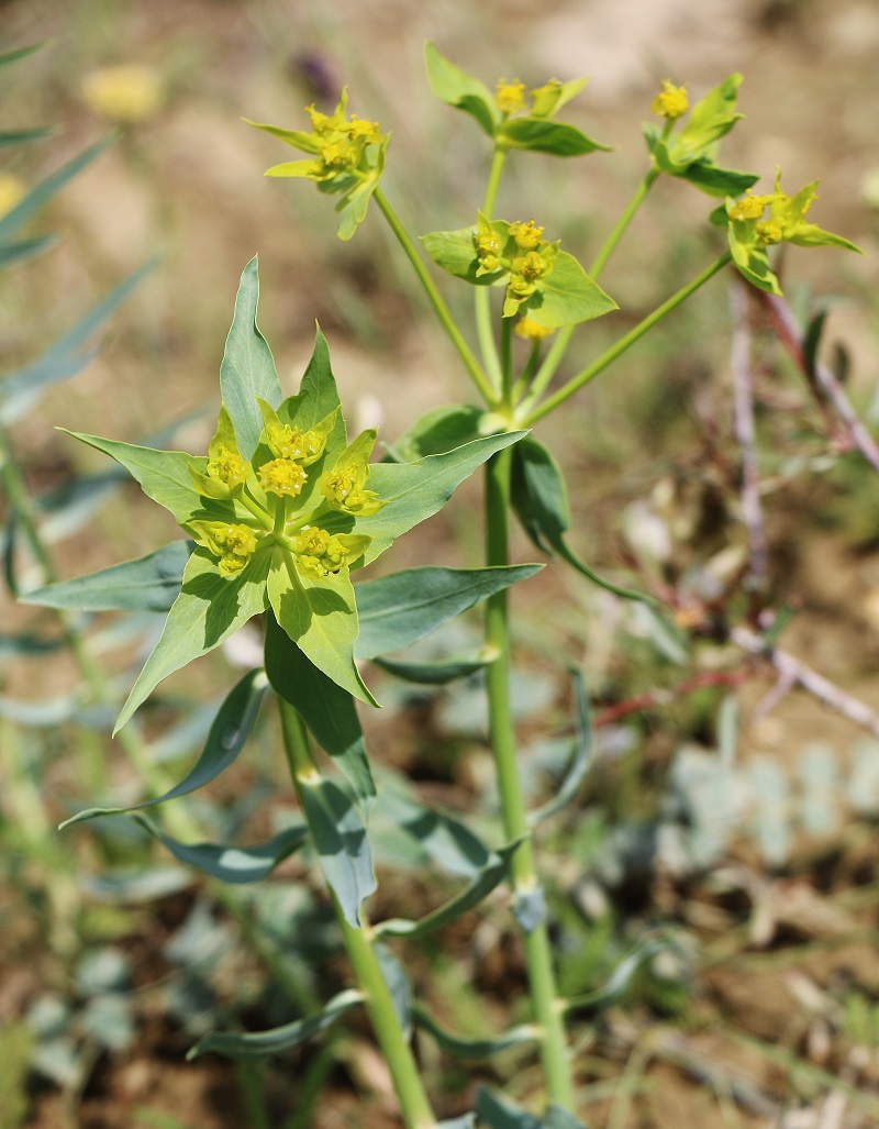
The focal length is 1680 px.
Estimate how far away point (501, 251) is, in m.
0.23
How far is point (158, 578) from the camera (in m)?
0.24
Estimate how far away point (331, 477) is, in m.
0.22
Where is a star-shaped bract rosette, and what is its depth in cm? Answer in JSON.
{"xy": [282, 510], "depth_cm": 22.0}
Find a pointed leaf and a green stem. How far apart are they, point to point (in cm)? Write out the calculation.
Pointed leaf: pixel (214, 745), depth ≈ 24.0 cm
Green stem: pixel (512, 793), depth ≈ 26.7 cm
Offset in the image plane ≈ 4.5 cm
Depth offset = 26.7 - 24.0 = 2.7 cm
Straight-line distance = √(offset in the image plane² + depth offset²) = √(4.5² + 2.7²) = 5.2 cm
